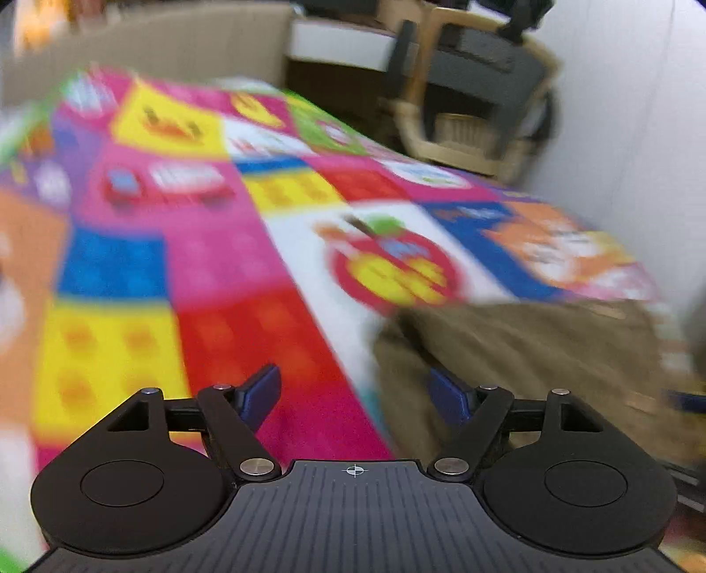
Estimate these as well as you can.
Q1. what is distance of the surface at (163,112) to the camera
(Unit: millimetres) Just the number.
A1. 422

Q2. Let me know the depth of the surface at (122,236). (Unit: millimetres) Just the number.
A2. 232

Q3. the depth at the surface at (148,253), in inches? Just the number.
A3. 9.2

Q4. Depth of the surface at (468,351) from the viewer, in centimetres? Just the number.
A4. 16.6

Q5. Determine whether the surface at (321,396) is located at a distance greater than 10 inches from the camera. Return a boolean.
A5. false

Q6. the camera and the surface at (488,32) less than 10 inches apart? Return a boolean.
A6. false

